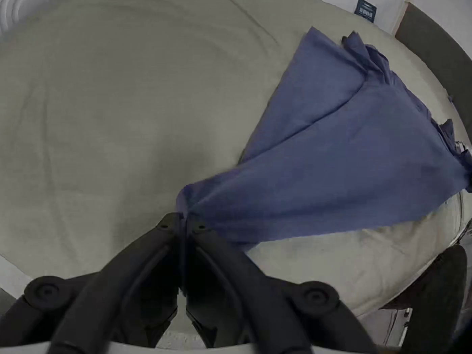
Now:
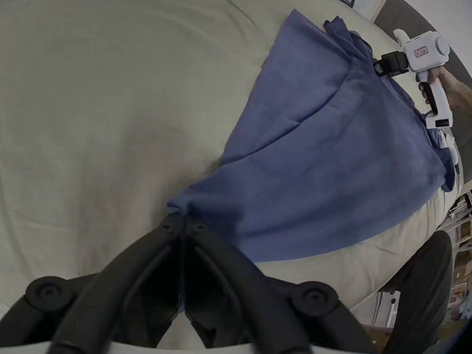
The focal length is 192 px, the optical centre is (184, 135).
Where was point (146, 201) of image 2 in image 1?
[176, 183]
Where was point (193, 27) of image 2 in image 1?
[219, 44]
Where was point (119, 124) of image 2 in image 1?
[156, 121]
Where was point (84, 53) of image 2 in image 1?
[125, 63]
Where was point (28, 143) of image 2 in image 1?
[74, 132]
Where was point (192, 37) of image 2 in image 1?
[219, 53]
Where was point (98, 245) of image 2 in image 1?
[131, 217]
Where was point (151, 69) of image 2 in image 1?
[184, 78]
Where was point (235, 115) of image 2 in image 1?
[254, 118]
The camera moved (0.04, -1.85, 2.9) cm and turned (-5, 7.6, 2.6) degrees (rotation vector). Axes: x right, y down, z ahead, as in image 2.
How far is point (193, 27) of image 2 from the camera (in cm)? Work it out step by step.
Same point in image 1: (219, 44)
Lens distortion: too large to triangulate
Estimated depth ≈ 22.2 cm
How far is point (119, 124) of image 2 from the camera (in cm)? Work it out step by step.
Same point in image 1: (156, 121)
Lens distortion: small
Corrected for the turn = (156, 121) rotated by (5, -7.6, -2.6) degrees = (128, 105)
Disparity in y = 105 − 124 = -19 px
Pixels from centre = 105 − 135 = -30 px
Depth = (focal length × move down − pixels from centre × move ahead) ÷ disparity = (192 × (-1.85) − (-30) × 2.9) ÷ (-19) = (-355.2 − (-87)) ÷ (-19) = -268.2 ÷ (-19) = 14.1 cm
